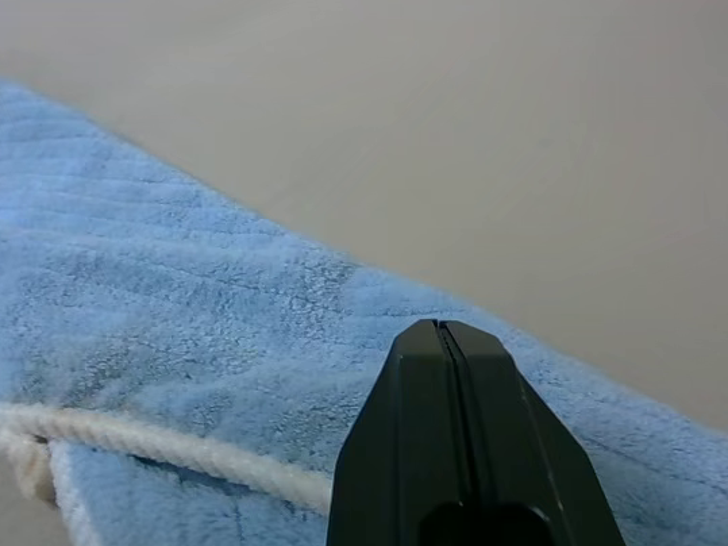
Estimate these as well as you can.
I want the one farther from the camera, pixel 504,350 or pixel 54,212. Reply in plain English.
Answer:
I think pixel 54,212.
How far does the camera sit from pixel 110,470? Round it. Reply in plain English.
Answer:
I'd estimate 4 inches.
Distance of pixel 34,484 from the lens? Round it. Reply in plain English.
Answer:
Maybe 4 inches.
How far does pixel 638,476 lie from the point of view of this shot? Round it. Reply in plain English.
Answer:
Maybe 4 inches.
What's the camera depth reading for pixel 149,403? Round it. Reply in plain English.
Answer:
Looks like 5 inches.
